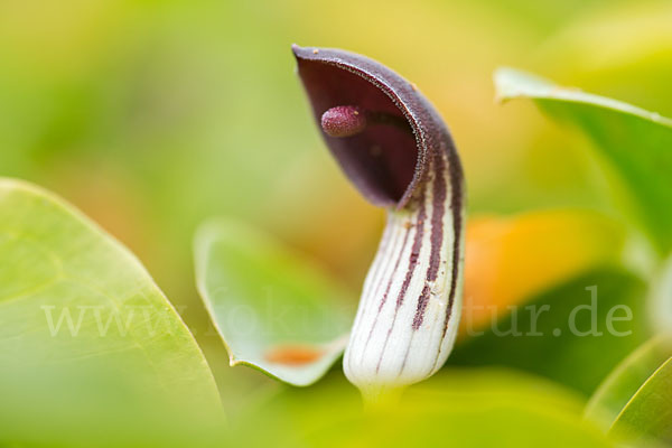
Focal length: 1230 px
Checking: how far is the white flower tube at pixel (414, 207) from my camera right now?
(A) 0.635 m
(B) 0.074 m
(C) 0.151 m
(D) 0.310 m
(C)
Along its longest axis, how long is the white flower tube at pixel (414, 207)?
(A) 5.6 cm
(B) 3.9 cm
(B)
